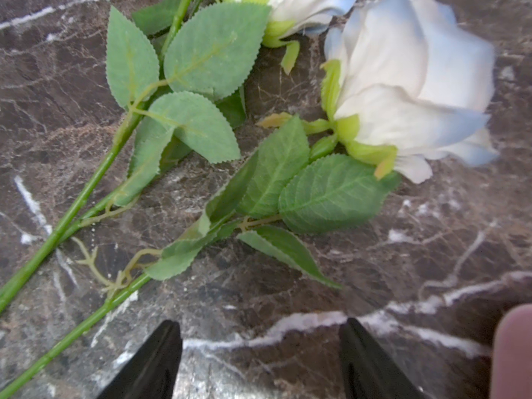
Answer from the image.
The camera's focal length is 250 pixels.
Q1. How far does the TCP still need to travel forward to reach the level of the marble at pixel column 487, row 239 in centimeters?
A1. 4.1

Q2. From the wrist camera view, is the marble at pixel column 487, row 239 on the gripper's left side?
A2. nope

